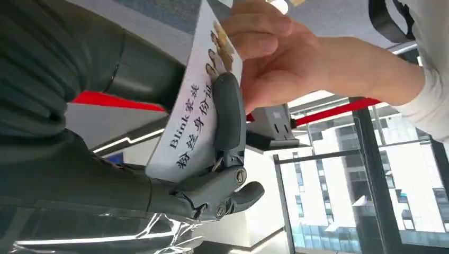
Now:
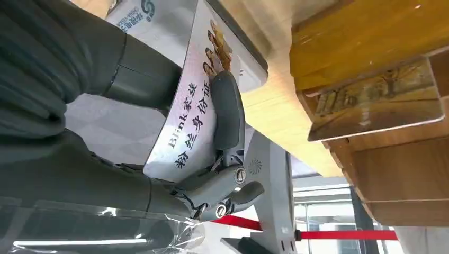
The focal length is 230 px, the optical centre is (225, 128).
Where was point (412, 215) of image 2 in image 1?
out of view
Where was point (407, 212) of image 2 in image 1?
out of view
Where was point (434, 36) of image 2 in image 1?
out of view
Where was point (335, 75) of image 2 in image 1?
out of view
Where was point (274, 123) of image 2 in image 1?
out of view
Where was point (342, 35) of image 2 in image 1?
out of view
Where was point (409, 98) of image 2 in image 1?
out of view
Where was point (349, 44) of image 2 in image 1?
out of view
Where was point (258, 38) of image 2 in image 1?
out of view
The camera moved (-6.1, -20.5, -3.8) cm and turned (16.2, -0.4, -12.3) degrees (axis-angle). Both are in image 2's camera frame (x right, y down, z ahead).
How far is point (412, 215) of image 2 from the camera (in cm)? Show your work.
Same point in image 1: out of view, so can't triangulate
Depth by eye ≈ 21.0 cm
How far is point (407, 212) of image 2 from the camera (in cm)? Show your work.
Same point in image 1: out of view, so can't triangulate
Depth by eye ≈ 21.3 cm
